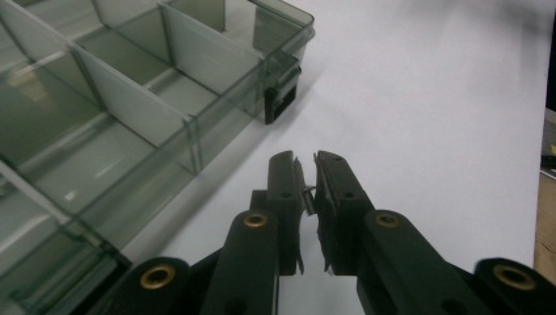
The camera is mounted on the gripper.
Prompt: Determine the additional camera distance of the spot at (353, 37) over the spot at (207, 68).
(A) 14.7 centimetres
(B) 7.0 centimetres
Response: B

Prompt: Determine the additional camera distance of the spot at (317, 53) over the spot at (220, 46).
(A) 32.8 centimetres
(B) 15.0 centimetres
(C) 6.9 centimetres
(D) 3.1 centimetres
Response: C

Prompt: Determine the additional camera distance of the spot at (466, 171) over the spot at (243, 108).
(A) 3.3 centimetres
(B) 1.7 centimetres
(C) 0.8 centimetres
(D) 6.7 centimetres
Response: A

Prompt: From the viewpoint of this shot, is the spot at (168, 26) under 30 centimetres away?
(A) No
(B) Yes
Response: B

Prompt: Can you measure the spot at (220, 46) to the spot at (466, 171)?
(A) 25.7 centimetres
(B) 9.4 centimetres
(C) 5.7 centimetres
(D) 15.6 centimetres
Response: D

